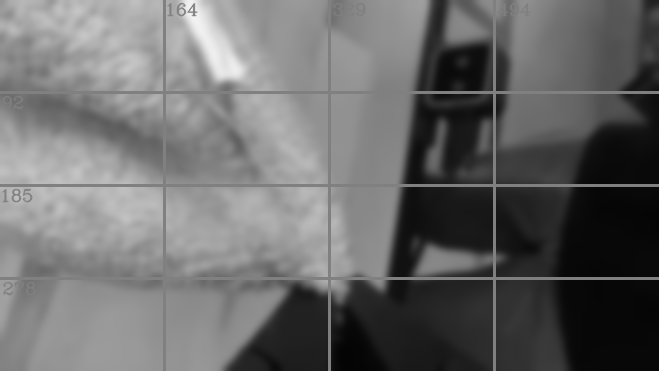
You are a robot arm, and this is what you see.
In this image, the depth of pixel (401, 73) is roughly forty-two centimetres.
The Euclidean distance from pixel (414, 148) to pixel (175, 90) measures thirty-two centimetres.
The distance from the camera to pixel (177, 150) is twelve centimetres.
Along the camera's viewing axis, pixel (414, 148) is forty-two centimetres out.
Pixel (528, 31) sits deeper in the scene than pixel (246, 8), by one hundred ninety-four centimetres.
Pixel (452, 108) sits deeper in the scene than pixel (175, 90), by thirty centimetres.
